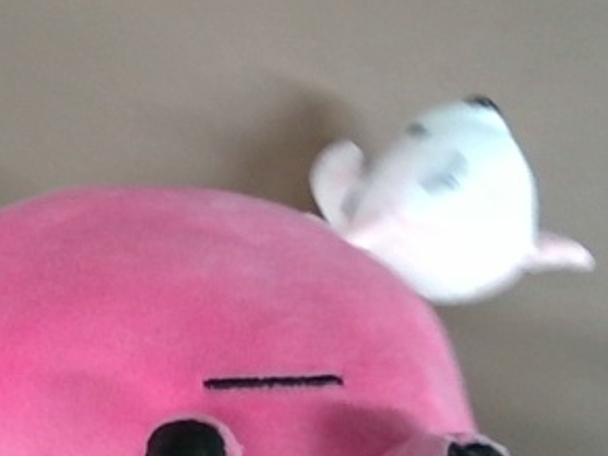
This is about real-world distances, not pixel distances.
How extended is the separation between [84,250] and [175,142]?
34.4 centimetres

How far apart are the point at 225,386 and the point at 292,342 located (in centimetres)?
1.8

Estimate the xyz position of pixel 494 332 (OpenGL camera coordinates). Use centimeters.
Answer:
(14.6, -8.1, -63.6)

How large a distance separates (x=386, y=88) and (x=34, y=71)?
238 mm

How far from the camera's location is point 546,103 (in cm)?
62.3

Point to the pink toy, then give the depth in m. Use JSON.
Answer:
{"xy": [107, 352], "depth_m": 0.172}

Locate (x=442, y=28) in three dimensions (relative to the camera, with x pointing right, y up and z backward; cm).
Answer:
(9.6, 14.0, -58.2)

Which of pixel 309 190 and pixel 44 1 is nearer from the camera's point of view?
pixel 44 1

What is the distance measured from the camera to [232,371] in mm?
172

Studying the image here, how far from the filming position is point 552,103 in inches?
24.59

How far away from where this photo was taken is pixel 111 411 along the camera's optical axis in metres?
0.167

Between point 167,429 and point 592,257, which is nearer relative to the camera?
point 167,429

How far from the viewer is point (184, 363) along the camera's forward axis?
0.565ft

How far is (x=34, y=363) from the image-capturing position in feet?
0.559

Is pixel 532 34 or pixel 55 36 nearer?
pixel 55 36

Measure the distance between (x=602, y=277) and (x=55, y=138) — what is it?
1.442 ft

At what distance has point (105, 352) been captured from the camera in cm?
17.2

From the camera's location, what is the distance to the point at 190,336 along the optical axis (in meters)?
0.176
